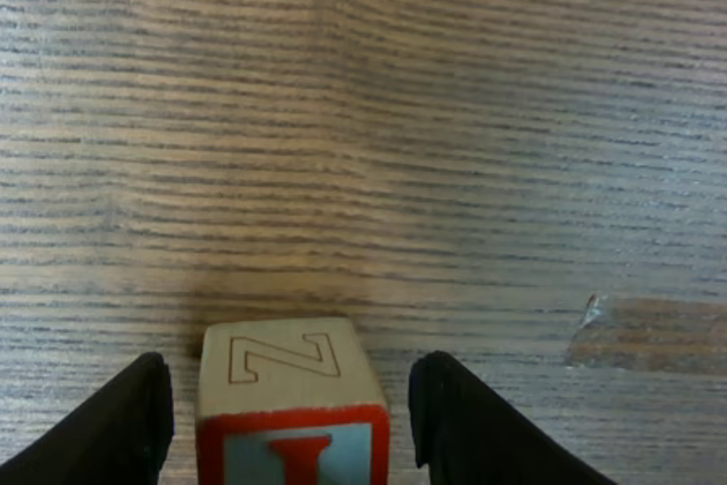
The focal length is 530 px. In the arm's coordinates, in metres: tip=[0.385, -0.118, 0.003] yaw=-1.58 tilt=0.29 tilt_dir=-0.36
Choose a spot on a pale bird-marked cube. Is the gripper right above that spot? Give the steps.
Pale bird-marked cube: at (292, 411)
Where the gripper would land: (295, 381)
Gap right in the picture ≈ -0.002 m
Gap up in the picture ≈ 0.002 m
Picture right, in the arm's axes = (cos(yaw), sin(yaw)) = (cos(-1.58), sin(-1.58)) = (-0.009, -1.000)
Picture up, in the arm's axes = (-sin(yaw), cos(yaw)) = (1.000, -0.009)
Move = gap right * picture right + gap up * picture up = -0.002 * (-0.009, -1.000) + 0.002 * (1.000, -0.009) = (0.002, 0.002) m
Target = tip + move = (0.385, -0.118) + (0.002, 0.002) = (0.387, -0.116) m
Distance to move = sqrt(0.002^2 + 0.002^2) = 0.003 m
Lined up (within 0.02 m)? 0.003 < 0.02, so yes
